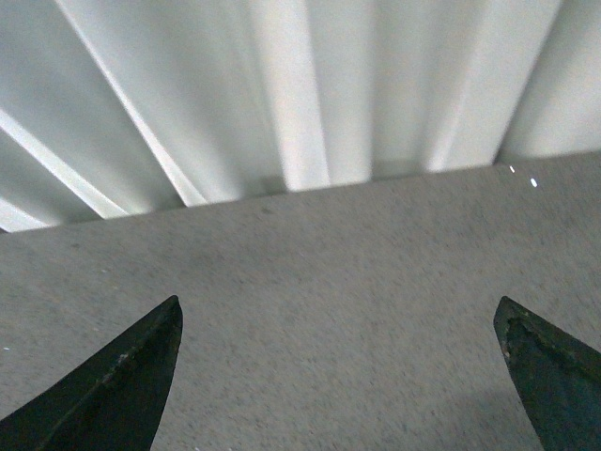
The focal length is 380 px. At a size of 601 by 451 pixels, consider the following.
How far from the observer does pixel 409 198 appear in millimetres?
517

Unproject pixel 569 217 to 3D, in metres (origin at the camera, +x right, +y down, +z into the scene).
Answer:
(0.338, -0.017, 0.466)

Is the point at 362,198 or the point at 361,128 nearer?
the point at 361,128

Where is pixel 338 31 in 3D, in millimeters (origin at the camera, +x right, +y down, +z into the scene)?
(34, -175, 327)

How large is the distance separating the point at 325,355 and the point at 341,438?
0.265 ft

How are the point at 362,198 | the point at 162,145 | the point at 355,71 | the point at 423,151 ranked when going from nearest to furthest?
the point at 355,71
the point at 162,145
the point at 423,151
the point at 362,198

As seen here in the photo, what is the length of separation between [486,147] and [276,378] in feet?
1.223

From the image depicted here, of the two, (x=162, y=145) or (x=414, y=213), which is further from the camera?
(x=414, y=213)

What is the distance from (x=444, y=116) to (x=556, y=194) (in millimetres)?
204

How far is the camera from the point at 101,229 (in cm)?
55.9

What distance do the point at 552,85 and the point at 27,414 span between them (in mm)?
507

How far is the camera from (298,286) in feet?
1.510

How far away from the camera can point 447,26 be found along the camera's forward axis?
13.61 inches

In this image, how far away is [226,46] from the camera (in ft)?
1.210

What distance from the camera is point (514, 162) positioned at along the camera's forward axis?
513 mm

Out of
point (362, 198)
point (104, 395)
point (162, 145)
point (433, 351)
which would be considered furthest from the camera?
point (362, 198)

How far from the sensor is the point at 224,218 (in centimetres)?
54.0

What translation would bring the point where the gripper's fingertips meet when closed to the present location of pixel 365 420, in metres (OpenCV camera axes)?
(0.055, 0.163, 0.261)

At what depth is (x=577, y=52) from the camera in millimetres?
368

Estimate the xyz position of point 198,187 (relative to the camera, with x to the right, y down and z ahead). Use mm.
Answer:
(-140, -60, 517)

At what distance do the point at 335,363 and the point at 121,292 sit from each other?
0.957 ft

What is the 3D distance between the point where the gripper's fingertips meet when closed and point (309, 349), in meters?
0.329

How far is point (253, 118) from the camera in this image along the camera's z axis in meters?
0.448

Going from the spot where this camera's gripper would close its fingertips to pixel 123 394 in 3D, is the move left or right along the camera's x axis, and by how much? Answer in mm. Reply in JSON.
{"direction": "left", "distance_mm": 43}

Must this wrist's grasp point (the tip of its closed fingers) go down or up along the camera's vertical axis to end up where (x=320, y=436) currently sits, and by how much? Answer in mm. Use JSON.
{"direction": "down", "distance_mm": 177}

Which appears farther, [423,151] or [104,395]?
[423,151]

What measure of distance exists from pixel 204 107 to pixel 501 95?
318mm
